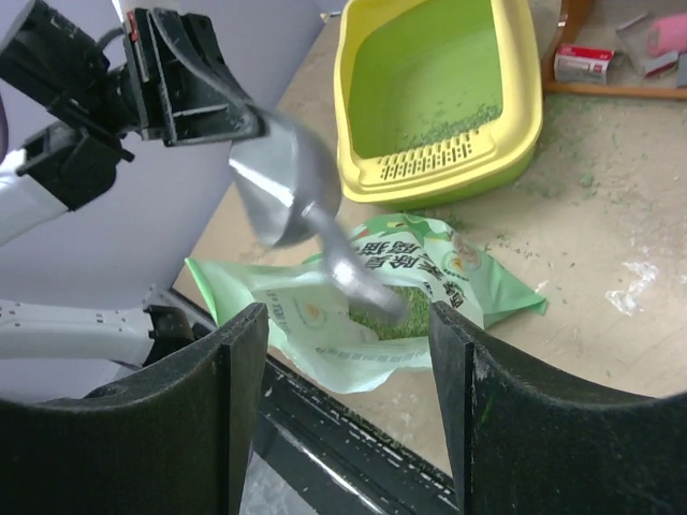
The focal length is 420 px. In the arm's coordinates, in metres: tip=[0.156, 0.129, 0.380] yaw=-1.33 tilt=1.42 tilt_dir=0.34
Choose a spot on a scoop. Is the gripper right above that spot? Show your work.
Scoop: pixel (284, 172)
Going straight down, the gripper lands at: (543, 427)
Offset right in the picture ≈ -0.070 m
Offset up in the picture ≈ 0.119 m
Picture right, in the arm's axes = (cos(yaw), sin(yaw)) = (cos(-1.33), sin(-1.33)) = (0.238, -0.971)
Picture up, in the arm's axes = (-sin(yaw), cos(yaw)) = (0.971, 0.238)
Move = offset right * picture right + offset up * picture up = -0.070 * (0.238, -0.971) + 0.119 * (0.971, 0.238) = (0.099, 0.096) m
New position = tip + move = (0.156, 0.129) + (0.099, 0.096) = (0.255, 0.225) m
Distance to move = sqrt(0.099^2 + 0.096^2) = 0.138 m
Lined up (within 0.02 m)? 0.138 >= 0.02, so no
